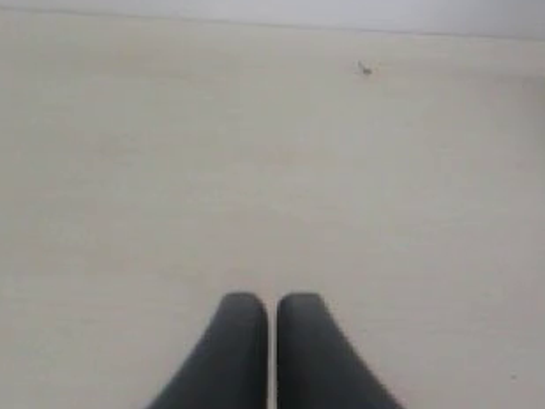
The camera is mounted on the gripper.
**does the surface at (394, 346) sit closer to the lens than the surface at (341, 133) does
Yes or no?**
yes

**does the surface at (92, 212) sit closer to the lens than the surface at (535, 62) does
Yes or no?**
yes

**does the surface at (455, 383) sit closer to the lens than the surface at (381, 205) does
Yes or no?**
yes

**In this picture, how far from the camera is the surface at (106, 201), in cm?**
48 cm

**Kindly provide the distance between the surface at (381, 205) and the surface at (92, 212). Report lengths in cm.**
16 cm

